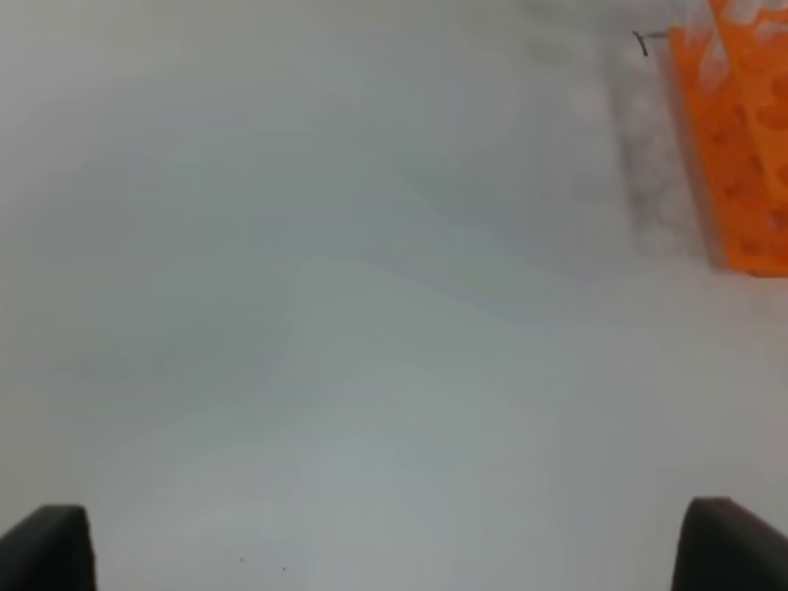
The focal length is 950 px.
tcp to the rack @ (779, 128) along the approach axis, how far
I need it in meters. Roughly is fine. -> 0.32 meters
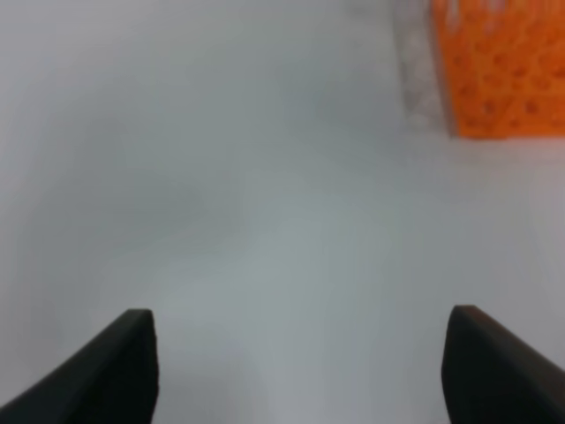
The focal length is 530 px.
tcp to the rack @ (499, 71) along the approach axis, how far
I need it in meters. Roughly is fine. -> 0.33 meters
